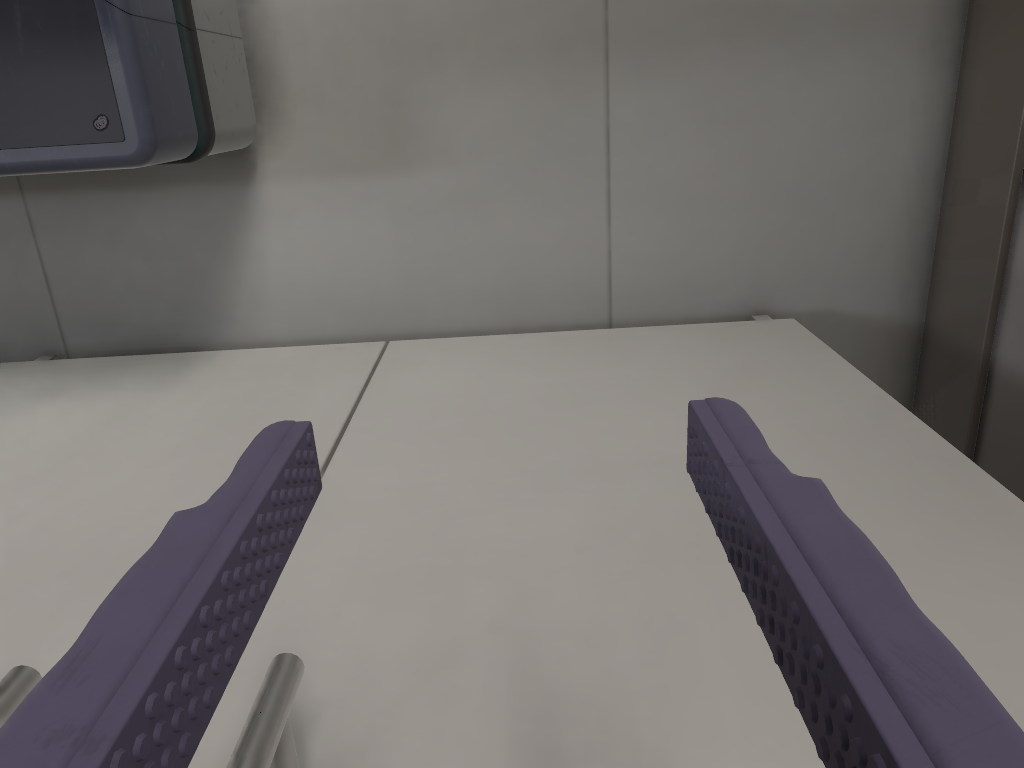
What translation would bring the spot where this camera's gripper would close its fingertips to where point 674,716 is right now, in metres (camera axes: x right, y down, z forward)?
(0.063, 0.111, 0.116)

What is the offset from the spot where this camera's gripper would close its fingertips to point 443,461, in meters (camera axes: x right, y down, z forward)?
(-0.042, 0.037, 0.327)

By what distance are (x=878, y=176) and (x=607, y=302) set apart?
0.986 feet

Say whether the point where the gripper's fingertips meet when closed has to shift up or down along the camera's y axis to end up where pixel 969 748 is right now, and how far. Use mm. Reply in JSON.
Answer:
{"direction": "down", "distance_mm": 22}

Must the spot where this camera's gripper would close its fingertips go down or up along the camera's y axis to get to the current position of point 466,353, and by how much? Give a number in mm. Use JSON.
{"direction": "up", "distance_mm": 41}

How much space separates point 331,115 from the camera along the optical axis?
755 mm

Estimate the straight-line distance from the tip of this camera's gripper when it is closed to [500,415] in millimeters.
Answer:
393

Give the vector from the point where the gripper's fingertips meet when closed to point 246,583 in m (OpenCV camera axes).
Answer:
(-0.041, 0.019, -0.044)

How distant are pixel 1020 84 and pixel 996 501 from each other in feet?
1.430

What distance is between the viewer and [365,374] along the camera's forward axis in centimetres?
66.2

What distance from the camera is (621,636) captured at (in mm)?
327

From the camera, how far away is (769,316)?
0.828m

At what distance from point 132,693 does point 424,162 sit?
2.397 ft

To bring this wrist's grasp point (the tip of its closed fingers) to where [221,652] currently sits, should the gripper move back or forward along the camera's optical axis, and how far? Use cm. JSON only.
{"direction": "back", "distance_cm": 5.5}

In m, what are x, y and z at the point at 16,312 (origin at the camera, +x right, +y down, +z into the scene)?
(-0.538, -0.078, 0.827)

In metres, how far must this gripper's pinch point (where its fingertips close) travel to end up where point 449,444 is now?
0.354

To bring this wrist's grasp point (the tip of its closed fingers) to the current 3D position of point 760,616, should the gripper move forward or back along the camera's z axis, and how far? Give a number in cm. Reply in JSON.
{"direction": "back", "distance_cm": 5.1}

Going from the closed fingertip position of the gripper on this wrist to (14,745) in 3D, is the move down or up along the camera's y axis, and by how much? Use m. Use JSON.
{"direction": "down", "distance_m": 0.026}

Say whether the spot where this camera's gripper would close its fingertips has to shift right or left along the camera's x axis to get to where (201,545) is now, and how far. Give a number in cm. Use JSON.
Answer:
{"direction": "left", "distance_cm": 4.6}

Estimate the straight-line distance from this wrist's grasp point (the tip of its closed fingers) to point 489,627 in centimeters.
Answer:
19.5
